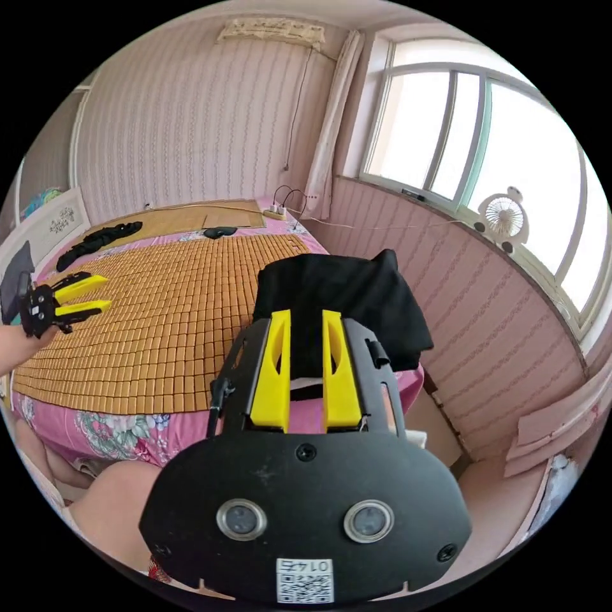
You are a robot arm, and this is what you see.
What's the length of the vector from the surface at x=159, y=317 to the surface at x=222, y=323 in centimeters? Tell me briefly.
The straight-line distance between the surface at x=159, y=317 and the surface at x=222, y=323 is 20.3 centimetres.
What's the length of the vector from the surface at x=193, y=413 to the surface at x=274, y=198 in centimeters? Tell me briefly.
The straight-line distance between the surface at x=193, y=413 and the surface at x=274, y=198 is 203.6 centimetres.
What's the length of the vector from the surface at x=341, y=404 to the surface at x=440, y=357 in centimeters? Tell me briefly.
The straight-line distance between the surface at x=341, y=404 and the surface at x=440, y=357 is 115.9 centimetres.
